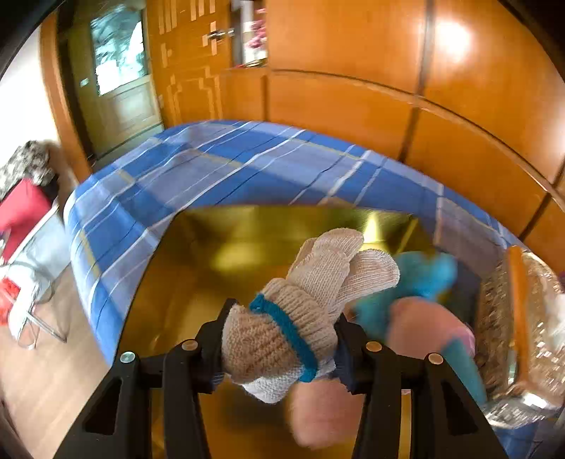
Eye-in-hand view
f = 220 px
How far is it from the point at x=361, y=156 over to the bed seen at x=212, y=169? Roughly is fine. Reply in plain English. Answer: About 12 in.
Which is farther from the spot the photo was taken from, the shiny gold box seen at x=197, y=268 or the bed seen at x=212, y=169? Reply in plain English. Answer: That's the bed.
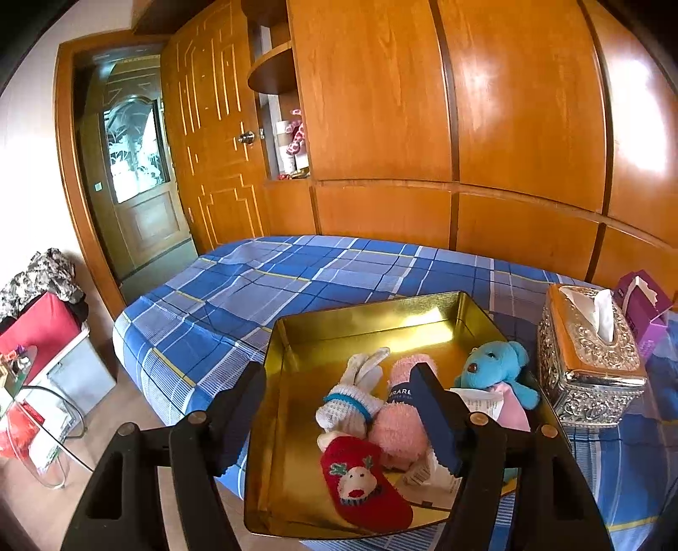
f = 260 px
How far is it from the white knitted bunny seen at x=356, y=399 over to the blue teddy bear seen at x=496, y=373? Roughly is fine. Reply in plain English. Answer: About 5 in.
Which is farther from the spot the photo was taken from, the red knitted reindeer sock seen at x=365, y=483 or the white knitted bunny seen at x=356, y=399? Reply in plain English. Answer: That's the white knitted bunny.
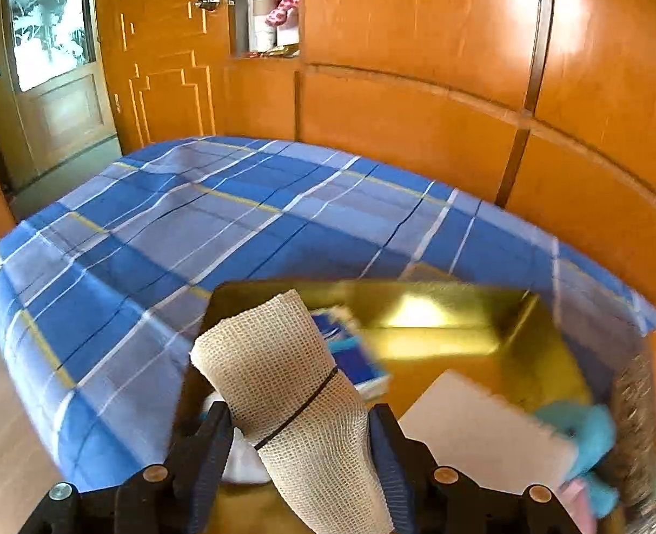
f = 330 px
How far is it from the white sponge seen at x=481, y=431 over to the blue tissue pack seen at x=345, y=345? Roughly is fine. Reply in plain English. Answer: About 4 in.
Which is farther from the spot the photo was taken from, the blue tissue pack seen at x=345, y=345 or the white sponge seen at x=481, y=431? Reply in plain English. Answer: That's the blue tissue pack.
